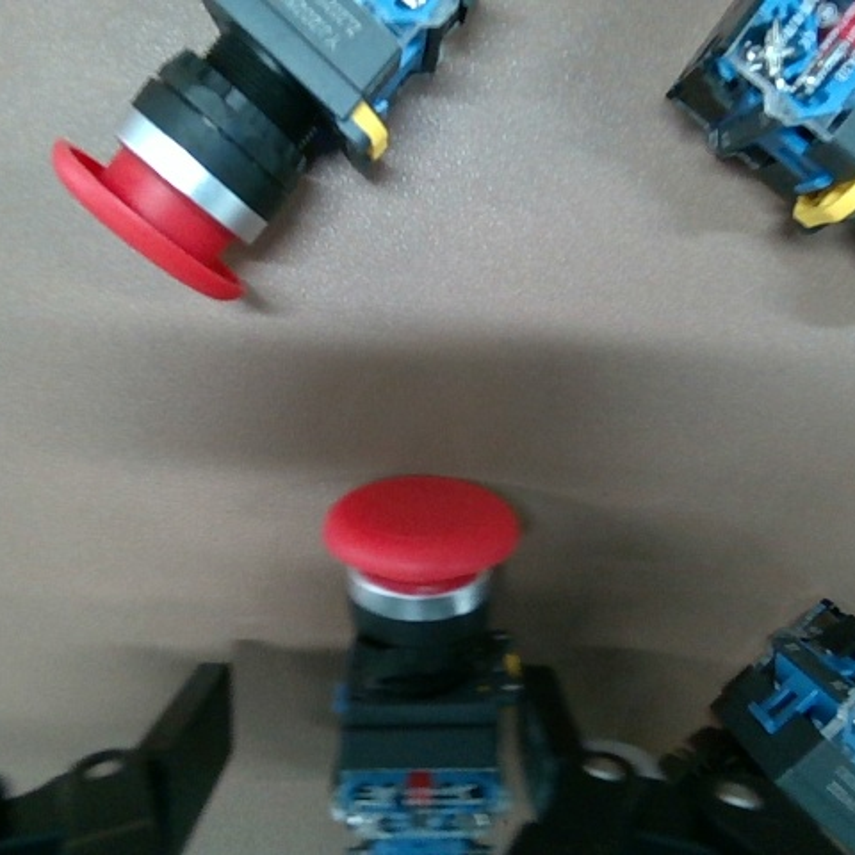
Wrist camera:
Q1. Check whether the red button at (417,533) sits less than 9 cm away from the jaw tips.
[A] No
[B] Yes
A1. [B]

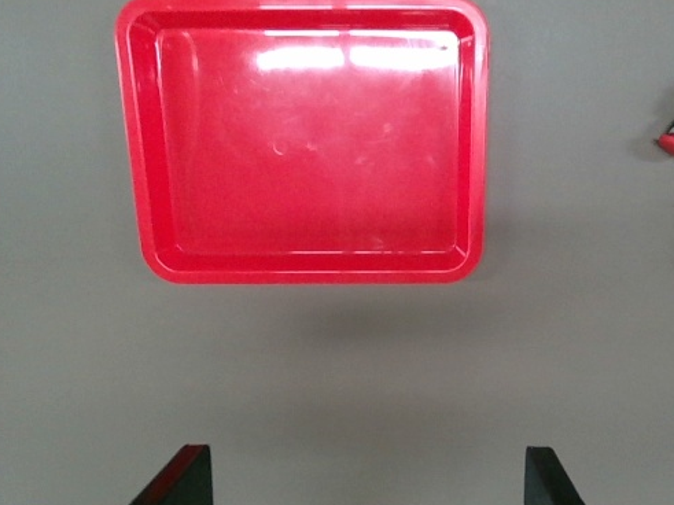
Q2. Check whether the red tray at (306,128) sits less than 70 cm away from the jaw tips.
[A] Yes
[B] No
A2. [A]

